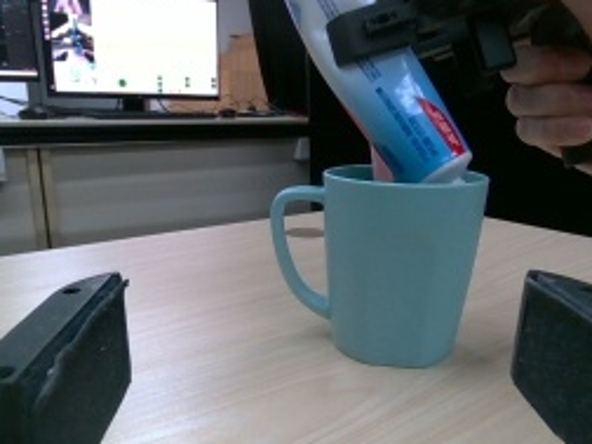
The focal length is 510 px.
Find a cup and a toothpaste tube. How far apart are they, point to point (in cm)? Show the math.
Cup: pixel (402, 226), depth ~ 24.5 cm
Toothpaste tube: pixel (384, 90), depth ~ 25.7 cm
Gap in the image plane ~ 7.0 cm
Depth gap = 25.7 - 24.5 = 1.2 cm
Straight-line distance = sqrt(gap in the image plane**2 + depth gap**2) = sqrt(7.0**2 + 1.2**2) = 7.1 cm
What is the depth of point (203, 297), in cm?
37.8
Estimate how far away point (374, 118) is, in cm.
26.3
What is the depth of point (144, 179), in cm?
157.1
